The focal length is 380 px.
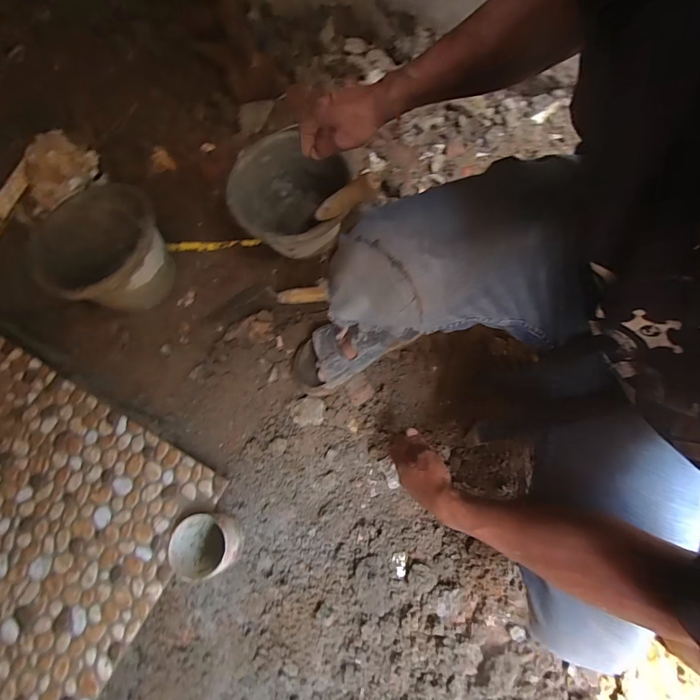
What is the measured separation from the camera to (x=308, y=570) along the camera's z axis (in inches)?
23.40

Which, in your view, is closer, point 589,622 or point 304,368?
point 589,622

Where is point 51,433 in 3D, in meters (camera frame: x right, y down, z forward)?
(-0.527, 0.147, 0.668)

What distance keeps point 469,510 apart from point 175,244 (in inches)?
29.94

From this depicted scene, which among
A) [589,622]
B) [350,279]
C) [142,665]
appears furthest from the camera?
[142,665]

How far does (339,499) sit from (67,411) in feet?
1.678

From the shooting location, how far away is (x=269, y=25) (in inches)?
41.49

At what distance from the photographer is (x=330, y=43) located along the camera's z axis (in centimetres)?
101.4

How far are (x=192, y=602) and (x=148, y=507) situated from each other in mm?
161

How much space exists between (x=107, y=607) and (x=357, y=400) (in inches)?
19.26

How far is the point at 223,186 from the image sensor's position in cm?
90.9

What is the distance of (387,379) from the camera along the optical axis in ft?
2.279

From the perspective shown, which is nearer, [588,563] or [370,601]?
[588,563]

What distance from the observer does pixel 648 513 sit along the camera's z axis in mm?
380

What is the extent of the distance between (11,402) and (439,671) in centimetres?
84.6

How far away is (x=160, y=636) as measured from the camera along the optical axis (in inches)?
22.56

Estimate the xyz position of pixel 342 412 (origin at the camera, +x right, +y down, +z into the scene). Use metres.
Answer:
(-0.014, 0.111, 0.669)

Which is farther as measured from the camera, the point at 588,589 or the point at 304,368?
the point at 304,368

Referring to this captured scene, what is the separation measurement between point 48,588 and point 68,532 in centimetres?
7.7

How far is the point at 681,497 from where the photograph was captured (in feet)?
1.232

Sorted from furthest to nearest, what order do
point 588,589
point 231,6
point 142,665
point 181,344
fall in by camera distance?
1. point 231,6
2. point 181,344
3. point 142,665
4. point 588,589

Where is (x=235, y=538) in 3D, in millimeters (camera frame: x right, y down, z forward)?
(-179, 295, 592)

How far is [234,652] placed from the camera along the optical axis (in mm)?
563
